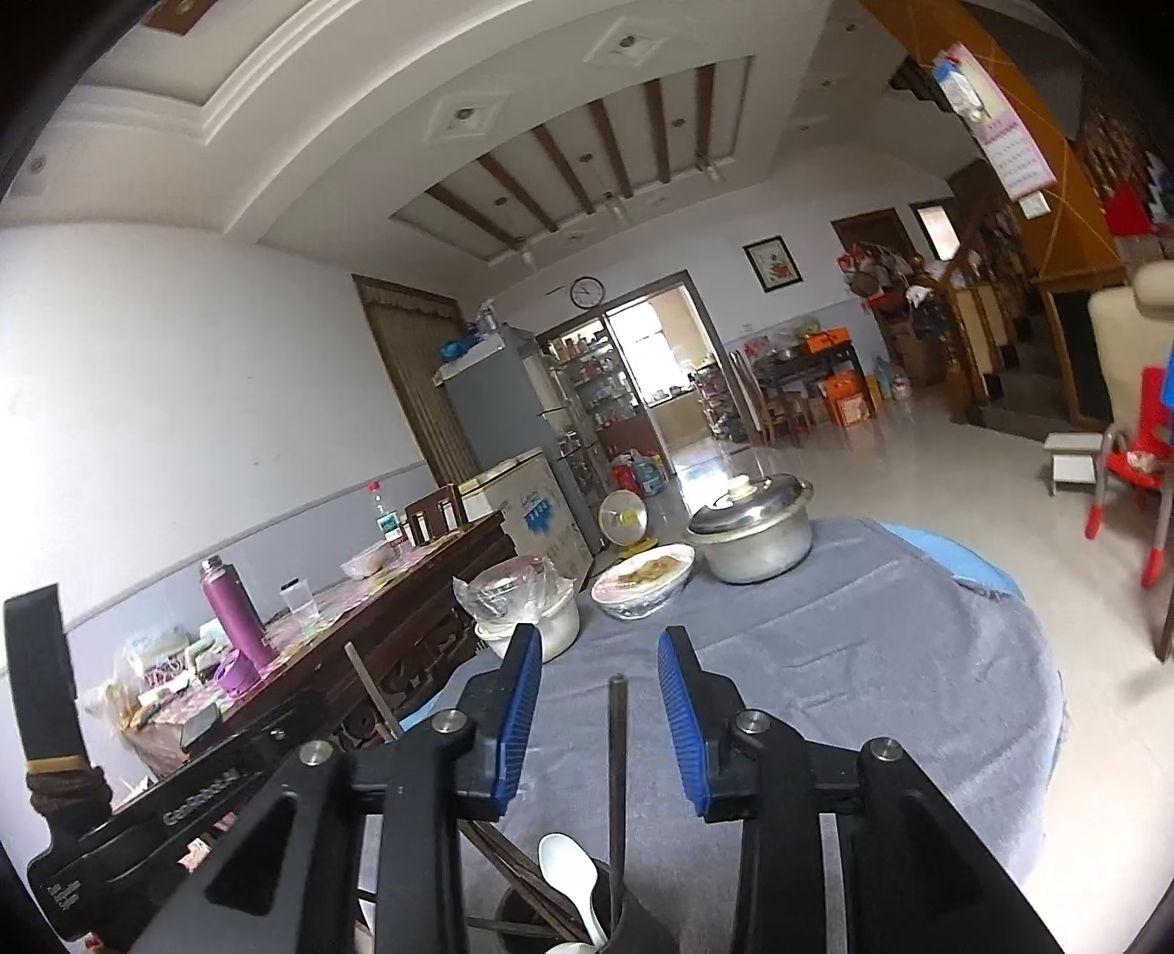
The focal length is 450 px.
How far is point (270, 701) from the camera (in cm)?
44.8
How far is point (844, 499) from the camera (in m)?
2.26
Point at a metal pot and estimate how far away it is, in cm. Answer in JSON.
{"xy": [752, 534], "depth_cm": 61.4}
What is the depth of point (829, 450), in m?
3.23
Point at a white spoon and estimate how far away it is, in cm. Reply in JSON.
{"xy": [569, 869], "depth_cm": 19.8}
